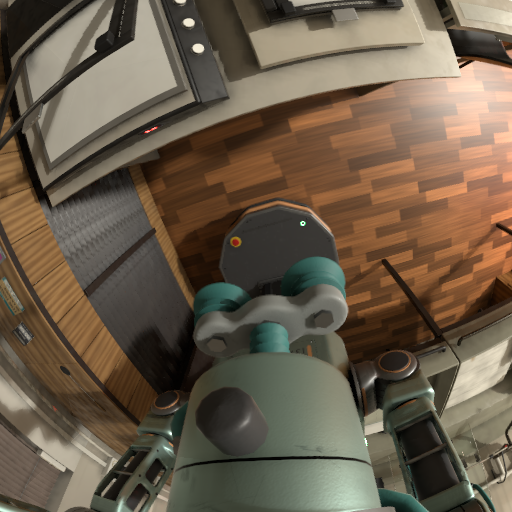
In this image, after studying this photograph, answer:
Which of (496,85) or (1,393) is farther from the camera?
(496,85)

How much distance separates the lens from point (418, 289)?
1513mm

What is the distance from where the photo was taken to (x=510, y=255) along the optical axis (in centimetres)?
135.4

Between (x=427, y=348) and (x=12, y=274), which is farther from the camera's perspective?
(x=427, y=348)

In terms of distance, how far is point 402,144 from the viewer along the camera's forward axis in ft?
3.78

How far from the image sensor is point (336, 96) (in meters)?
1.08

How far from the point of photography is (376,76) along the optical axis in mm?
444

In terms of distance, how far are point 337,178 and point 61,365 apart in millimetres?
1425

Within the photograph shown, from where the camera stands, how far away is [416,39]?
14.10 inches

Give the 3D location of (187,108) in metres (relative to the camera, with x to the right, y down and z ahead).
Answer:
(-0.134, -0.289, 0.447)

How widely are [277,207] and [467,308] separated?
5.763 ft

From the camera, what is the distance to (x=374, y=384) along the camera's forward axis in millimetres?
411

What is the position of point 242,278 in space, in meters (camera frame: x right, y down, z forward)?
(-0.064, 0.107, 1.246)

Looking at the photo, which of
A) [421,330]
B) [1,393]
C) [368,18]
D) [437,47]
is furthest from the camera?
[421,330]

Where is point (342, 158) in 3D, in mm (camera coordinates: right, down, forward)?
(438, -494, 1217)

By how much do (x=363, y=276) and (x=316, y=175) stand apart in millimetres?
673

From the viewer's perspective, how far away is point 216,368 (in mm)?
65

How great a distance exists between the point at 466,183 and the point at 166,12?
1689mm

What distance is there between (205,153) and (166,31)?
894 mm

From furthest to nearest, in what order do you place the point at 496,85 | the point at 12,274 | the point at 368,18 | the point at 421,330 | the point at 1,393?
1. the point at 421,330
2. the point at 496,85
3. the point at 1,393
4. the point at 12,274
5. the point at 368,18

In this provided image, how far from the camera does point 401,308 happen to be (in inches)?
62.26

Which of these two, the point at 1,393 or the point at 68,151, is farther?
the point at 1,393

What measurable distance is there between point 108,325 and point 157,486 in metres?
0.63
